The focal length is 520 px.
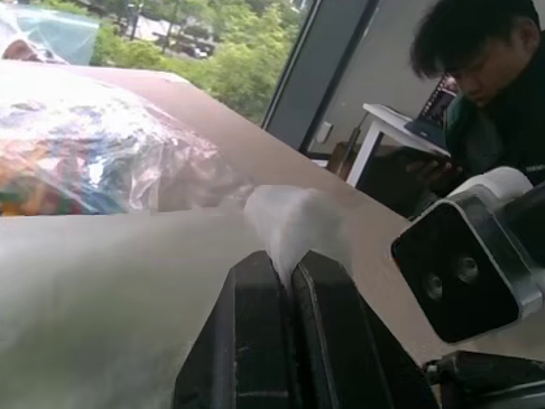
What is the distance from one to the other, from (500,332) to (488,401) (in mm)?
30

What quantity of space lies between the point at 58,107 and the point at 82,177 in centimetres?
8.5

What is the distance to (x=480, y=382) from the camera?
0.116 meters

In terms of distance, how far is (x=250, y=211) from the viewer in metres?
0.107

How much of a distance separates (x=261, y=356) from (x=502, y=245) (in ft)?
0.283

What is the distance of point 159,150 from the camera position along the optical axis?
1.359 feet

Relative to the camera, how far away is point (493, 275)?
12.7cm

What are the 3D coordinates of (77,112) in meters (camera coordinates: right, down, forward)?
(-0.149, -0.071, 0.390)

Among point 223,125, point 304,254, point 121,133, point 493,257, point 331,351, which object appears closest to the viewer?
point 331,351

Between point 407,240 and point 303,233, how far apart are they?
6.1 cm

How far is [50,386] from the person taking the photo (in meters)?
0.076

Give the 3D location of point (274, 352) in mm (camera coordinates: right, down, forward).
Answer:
(0, 19, 63)

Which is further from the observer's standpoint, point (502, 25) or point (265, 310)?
point (502, 25)

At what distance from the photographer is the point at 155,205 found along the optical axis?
38.3 cm

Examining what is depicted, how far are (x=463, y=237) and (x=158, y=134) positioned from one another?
1.095 feet

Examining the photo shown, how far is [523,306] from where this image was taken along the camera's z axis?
0.124 m

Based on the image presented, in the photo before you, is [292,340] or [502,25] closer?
[292,340]

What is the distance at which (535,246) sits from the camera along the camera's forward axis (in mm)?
125

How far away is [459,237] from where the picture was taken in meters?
0.133

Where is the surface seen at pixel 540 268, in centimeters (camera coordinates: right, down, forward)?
(6.4, 1.6, 12.6)

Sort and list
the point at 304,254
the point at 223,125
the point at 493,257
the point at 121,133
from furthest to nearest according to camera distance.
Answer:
the point at 223,125
the point at 121,133
the point at 493,257
the point at 304,254

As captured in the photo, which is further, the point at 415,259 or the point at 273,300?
the point at 415,259

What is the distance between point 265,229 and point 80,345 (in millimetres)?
39
